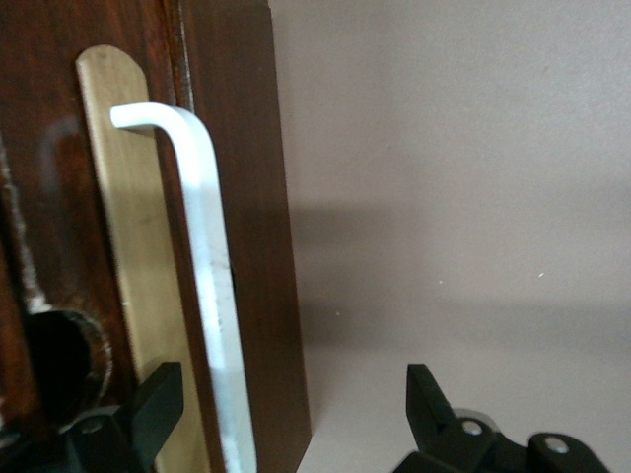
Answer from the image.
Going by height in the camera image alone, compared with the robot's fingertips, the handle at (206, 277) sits higher.
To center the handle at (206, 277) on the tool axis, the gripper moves 28mm to the left and 52mm up.
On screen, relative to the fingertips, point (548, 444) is lower.
